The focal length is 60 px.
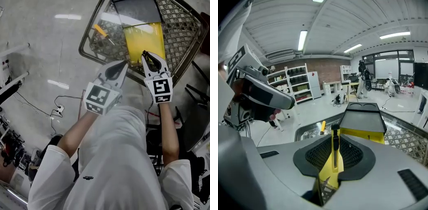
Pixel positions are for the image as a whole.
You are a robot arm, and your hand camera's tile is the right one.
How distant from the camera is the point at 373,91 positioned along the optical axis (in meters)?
2.878

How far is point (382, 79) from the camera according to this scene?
103.85 inches

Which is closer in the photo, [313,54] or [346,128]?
[346,128]

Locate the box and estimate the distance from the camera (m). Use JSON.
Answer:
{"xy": [363, 134], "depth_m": 0.223}

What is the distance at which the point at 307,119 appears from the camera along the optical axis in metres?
1.744

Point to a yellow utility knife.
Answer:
(335,151)

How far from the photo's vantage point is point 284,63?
2961mm

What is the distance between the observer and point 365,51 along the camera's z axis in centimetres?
283.5

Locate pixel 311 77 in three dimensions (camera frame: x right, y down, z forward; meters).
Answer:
(-0.638, -1.477, 3.181)

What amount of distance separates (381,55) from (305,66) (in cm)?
464.8

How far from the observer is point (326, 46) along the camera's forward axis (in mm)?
2712

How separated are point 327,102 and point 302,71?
6.722 ft

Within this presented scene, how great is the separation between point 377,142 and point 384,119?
0.206m

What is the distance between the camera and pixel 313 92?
3.457 m

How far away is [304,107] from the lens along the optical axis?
103.96 inches

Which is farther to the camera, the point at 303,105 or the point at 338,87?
the point at 338,87

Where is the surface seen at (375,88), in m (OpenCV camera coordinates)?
(3.277, -1.050, 2.971)

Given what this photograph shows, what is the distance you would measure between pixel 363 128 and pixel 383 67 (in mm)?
4799
